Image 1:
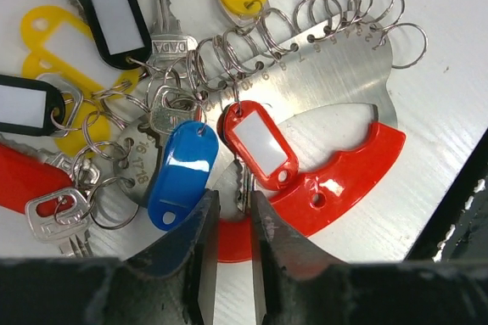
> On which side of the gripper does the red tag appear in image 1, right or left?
left
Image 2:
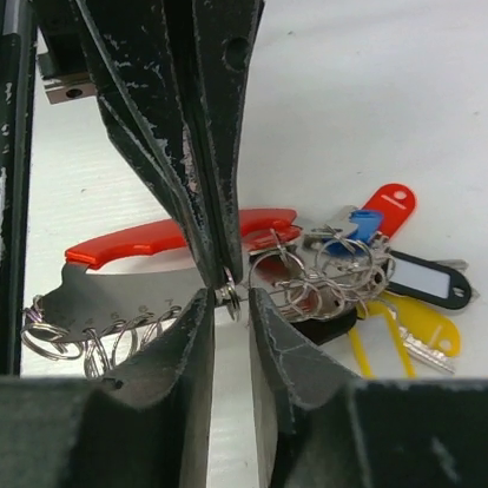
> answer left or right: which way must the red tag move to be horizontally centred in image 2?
left
